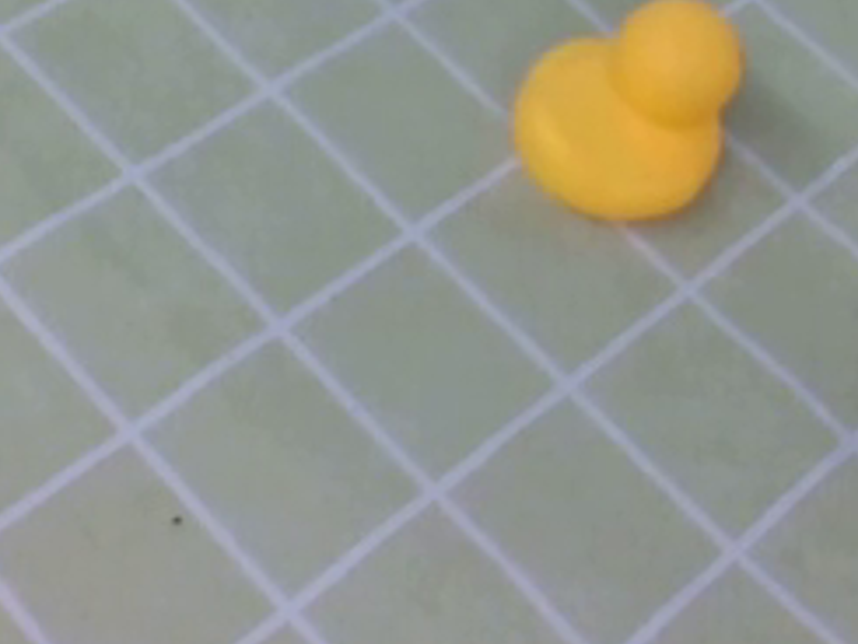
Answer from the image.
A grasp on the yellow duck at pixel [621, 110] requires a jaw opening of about 2.0 in.
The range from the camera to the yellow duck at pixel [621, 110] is 18.3 in.
